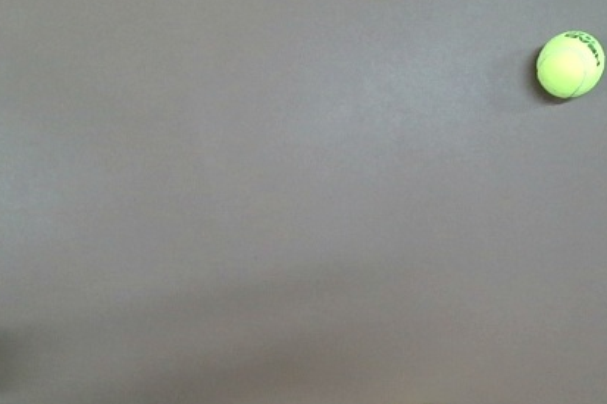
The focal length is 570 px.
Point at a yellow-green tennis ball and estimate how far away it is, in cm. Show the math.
Position in the image: (570, 63)
Edges: (537, 64), (604, 64)
Apparent size = 604 - 537 = 67 px
Physical size ≈ 6.6 cm
Depth = focal length · physical size / apparent size = 570 · 6.6 / 67 = 56.1 cm
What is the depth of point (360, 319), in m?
0.676
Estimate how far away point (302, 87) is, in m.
0.633
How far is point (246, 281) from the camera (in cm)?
67.2
